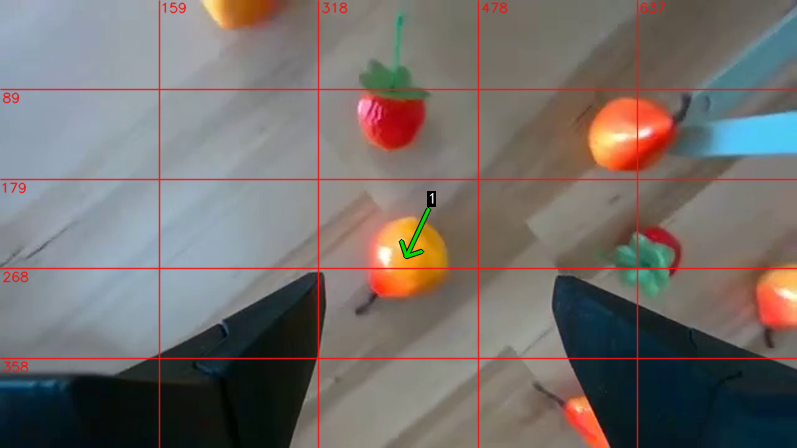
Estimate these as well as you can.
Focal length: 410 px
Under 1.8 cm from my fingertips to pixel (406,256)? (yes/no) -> no
